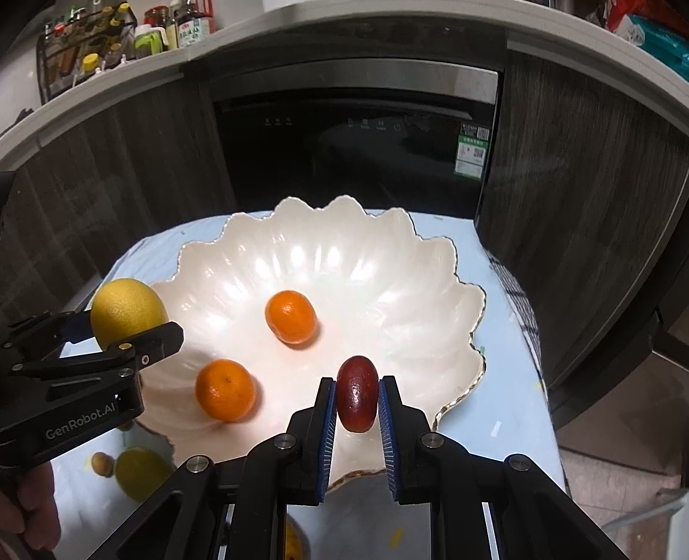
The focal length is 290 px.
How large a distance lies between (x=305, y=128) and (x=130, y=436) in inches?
20.78

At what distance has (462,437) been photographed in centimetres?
17.6

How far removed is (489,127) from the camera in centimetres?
32.7

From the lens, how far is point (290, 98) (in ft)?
1.477

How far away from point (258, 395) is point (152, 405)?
0.086 meters

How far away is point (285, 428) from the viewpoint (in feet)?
0.622

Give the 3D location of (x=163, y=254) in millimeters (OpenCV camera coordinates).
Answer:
(-266, -43, 369)

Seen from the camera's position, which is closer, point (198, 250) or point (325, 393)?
point (325, 393)

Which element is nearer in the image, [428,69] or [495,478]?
[495,478]

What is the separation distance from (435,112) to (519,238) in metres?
0.237

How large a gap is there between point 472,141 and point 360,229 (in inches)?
9.08

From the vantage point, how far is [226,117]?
1.783 ft

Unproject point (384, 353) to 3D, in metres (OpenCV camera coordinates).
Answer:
(0.032, 0.060, 0.232)

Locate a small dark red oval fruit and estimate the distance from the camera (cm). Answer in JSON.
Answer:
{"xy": [357, 392], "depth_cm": 10.7}

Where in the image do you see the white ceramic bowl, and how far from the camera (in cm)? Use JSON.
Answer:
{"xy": [452, 267], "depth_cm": 22.5}

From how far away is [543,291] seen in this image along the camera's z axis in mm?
431

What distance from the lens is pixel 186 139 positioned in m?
0.555

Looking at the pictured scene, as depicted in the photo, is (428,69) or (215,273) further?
(428,69)

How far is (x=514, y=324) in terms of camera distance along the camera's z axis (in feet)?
0.775
